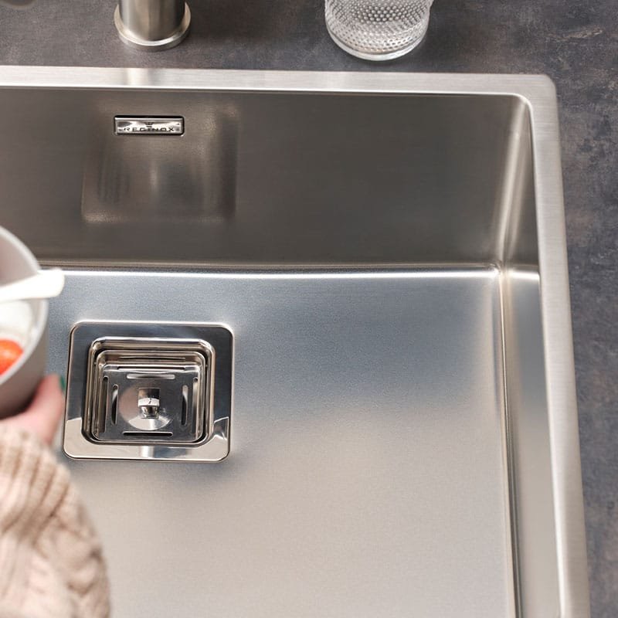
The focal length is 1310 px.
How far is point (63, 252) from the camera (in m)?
0.953
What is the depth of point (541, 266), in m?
0.822
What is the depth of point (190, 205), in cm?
92.5
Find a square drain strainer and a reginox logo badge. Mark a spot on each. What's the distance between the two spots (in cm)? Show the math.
Square drain strainer: pixel (148, 392), depth ≈ 92.5 cm
Reginox logo badge: pixel (148, 125), depth ≈ 88.1 cm
Difference in the image plane ≈ 18.2 cm
Depth difference = 92.5 - 88.1 = 4.4 cm
Distance = √(difference in the image plane² + depth difference²) = √(18.2² + 4.4²) = 18.7 cm
